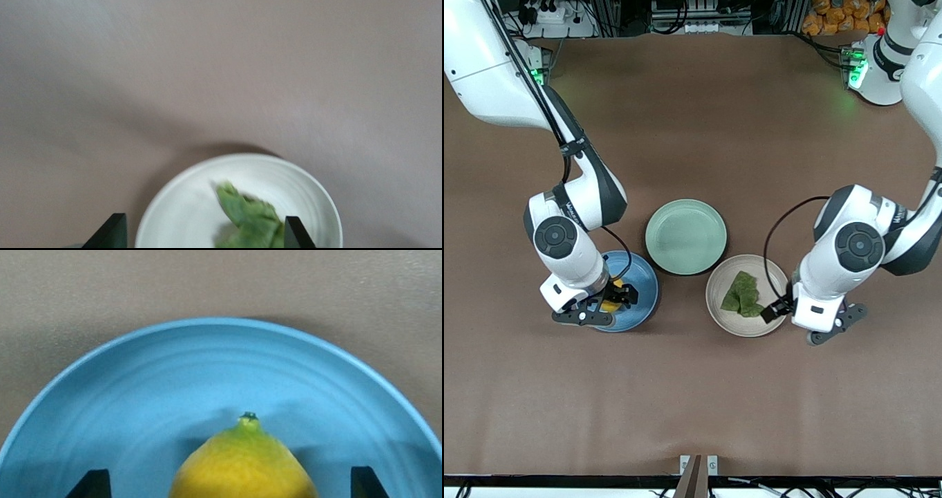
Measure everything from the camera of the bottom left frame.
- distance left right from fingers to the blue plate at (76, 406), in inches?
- left: 2.5 inches
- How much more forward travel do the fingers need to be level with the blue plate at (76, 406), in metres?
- 0.008 metres
